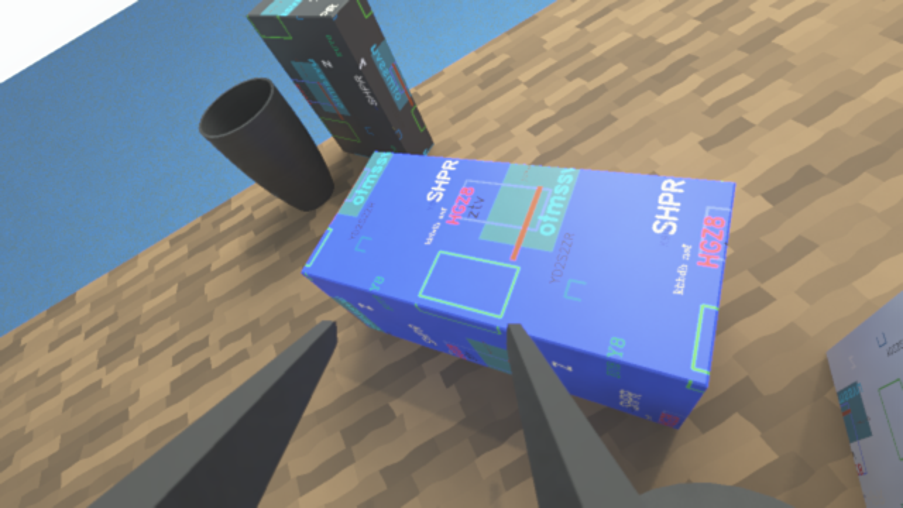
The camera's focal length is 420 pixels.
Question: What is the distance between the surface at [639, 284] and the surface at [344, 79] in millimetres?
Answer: 215

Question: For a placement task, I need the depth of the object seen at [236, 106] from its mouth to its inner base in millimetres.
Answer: 87

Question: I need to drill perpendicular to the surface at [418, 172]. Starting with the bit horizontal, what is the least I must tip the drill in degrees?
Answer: 90

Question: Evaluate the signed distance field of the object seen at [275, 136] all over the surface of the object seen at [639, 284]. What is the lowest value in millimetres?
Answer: 81

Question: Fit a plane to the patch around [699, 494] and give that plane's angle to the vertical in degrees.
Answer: 90

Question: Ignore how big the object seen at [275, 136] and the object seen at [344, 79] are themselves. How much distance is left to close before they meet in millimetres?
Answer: 17

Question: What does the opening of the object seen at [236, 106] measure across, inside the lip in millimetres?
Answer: 52

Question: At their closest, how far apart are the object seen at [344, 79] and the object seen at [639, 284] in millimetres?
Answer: 52

